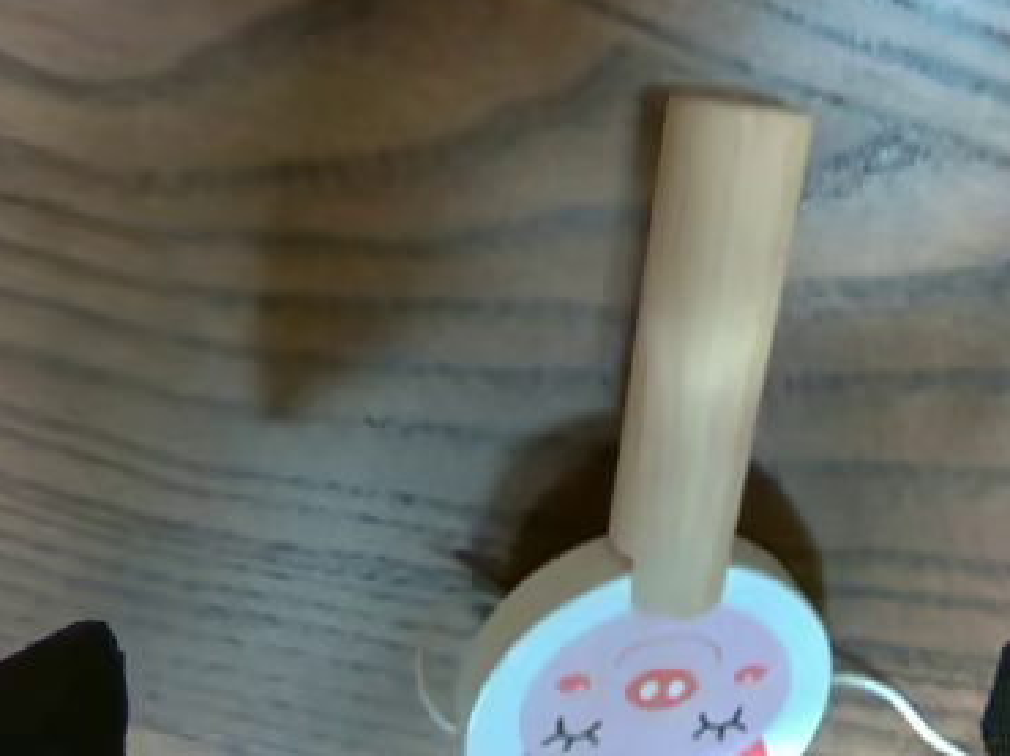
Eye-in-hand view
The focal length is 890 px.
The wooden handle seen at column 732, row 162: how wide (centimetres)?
1.5 centimetres.
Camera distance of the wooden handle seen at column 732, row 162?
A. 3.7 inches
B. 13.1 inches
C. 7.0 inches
A. 3.7 inches
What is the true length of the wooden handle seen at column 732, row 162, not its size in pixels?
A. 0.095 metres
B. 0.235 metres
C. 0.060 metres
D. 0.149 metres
C. 0.060 metres
